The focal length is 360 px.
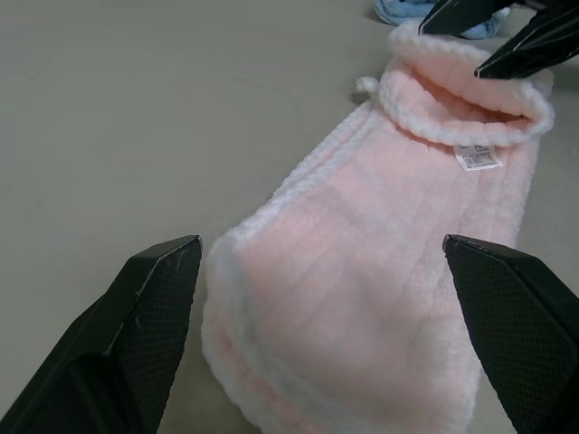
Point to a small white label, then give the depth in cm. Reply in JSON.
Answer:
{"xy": [477, 159], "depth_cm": 21.7}

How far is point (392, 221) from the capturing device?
0.179 metres

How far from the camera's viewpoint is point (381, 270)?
0.156 metres

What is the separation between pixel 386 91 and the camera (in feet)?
0.806

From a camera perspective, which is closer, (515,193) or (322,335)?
(322,335)

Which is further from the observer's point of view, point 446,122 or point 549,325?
point 446,122

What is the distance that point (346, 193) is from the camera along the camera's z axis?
0.190 metres

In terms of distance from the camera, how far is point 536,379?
0.064 metres

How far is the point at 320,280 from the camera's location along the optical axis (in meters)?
0.146

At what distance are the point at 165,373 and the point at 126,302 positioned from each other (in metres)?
0.020

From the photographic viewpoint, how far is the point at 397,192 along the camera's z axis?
0.195 metres

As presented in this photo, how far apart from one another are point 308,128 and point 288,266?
5.32 inches

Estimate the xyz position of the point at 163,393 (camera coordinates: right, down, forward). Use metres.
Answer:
(-0.025, 0.036, 0.072)

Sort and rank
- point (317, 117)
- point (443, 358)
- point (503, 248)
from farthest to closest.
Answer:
point (317, 117) → point (443, 358) → point (503, 248)

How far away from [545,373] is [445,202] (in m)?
0.141

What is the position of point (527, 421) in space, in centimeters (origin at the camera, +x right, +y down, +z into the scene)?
(4.5, 3.8, 6.6)

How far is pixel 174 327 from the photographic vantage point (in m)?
0.079

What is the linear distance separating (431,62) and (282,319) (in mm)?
192
